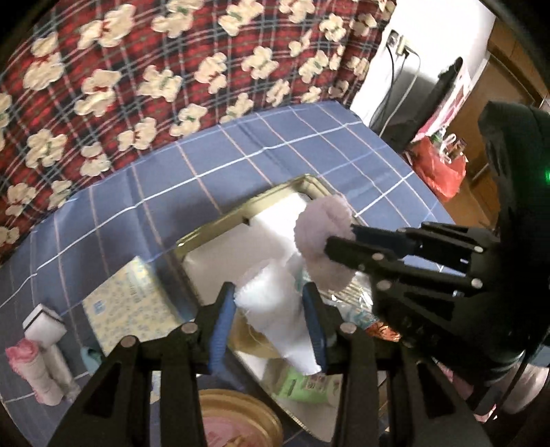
[request] Give the pixel coordinates of the gold-rimmed tray.
[reply] [240, 213]
[request] What's the depth of the point at [162, 294] in this frame?
[reply] 18cm
